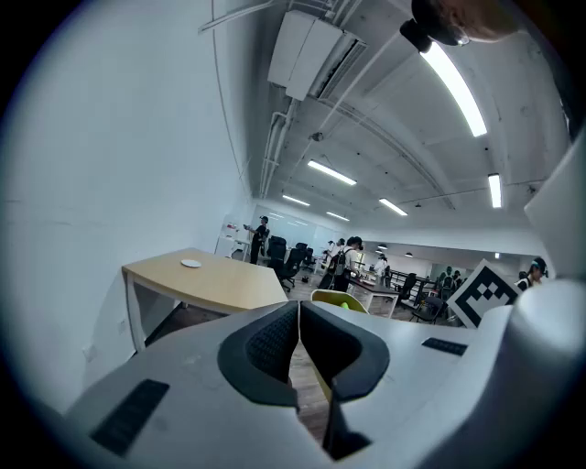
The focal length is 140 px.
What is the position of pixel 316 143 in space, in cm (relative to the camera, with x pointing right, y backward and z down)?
(50.4, -289.9, -215.3)

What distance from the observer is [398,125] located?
4.833ft

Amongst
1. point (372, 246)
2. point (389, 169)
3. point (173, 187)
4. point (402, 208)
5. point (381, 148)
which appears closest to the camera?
point (173, 187)

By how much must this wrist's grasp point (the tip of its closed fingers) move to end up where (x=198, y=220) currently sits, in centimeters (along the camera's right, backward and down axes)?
(-107.2, -122.5, -20.8)

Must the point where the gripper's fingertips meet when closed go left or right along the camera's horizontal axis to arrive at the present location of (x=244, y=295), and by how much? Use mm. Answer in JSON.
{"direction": "left", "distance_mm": 294}

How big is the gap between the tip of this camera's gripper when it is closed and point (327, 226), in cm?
529.3

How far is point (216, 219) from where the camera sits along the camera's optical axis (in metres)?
1.962

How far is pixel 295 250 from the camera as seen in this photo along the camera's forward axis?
318.0cm

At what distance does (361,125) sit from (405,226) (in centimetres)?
432.4

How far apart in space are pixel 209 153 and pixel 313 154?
9.687 feet

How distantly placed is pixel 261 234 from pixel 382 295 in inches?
122.34

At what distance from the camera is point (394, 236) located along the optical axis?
15.242 feet

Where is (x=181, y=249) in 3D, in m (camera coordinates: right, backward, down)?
(-1.083, -1.101, 0.147)

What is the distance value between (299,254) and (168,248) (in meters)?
2.623

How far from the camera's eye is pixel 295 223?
5.125 meters

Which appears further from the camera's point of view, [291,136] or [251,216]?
[251,216]

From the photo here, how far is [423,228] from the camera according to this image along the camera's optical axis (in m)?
3.968

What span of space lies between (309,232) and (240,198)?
285.7cm

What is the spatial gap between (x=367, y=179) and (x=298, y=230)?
2.899 metres

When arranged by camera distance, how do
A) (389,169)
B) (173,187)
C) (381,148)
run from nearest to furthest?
1. (173,187)
2. (381,148)
3. (389,169)

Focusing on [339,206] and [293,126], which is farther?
[339,206]

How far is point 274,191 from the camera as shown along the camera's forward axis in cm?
501.7

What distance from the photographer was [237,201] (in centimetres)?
303.6

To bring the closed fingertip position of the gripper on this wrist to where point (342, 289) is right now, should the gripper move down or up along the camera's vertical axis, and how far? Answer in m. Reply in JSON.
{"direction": "down", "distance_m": 0.817}

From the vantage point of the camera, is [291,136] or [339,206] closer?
[291,136]

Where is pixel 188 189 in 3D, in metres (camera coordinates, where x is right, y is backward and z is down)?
(-0.889, -0.952, -0.377)

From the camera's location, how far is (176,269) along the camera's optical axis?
69.1 centimetres
